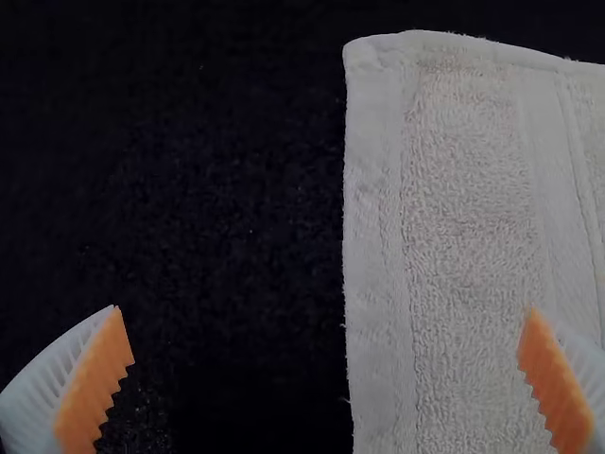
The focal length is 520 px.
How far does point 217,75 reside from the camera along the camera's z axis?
0.552 ft

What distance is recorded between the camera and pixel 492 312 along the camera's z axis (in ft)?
0.487

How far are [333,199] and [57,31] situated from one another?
14.1cm

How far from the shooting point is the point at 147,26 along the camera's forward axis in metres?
0.175

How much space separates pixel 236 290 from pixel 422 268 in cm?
5.4

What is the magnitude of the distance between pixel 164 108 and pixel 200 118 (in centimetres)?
1.5

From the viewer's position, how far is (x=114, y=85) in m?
0.167

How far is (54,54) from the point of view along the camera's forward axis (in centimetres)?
17.1

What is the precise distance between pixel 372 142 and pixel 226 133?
0.047m

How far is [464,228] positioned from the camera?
155 mm

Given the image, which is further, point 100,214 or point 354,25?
point 354,25

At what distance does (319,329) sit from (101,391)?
0.065 meters

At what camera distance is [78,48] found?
6.77 inches

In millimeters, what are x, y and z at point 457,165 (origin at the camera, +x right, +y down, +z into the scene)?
(40, -23, 161)

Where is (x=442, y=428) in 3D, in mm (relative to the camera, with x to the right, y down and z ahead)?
(33, 55, 138)

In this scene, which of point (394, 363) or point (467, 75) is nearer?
point (394, 363)

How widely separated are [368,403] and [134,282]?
0.077m

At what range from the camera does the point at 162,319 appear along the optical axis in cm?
14.4

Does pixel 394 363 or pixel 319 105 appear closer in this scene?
pixel 394 363

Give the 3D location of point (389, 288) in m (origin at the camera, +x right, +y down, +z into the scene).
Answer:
(0.017, 0.015, 0.149)

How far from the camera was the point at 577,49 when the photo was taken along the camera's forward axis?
0.590 feet
